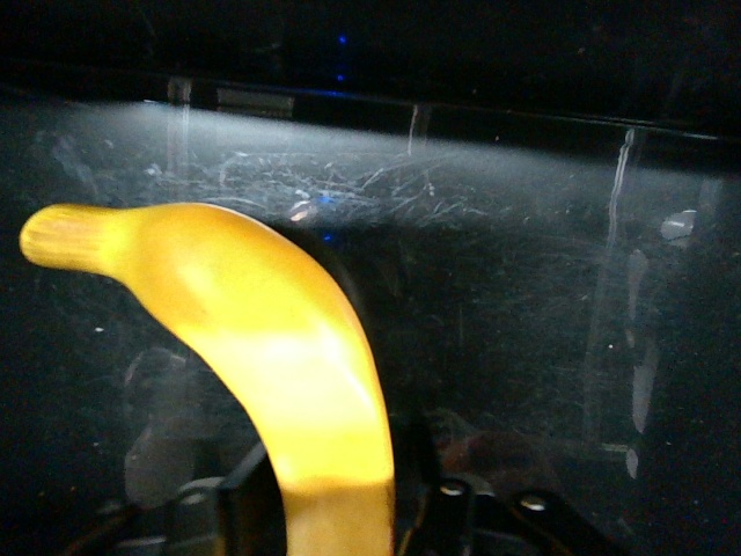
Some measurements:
[request] Say whether the banana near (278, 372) is left of the gripper. (yes/no)
[reply] Yes
[request] In the wrist cam, what up/down offset separates the end effector's pointing axis from the banana, in meters?
[reply] 0.044 up
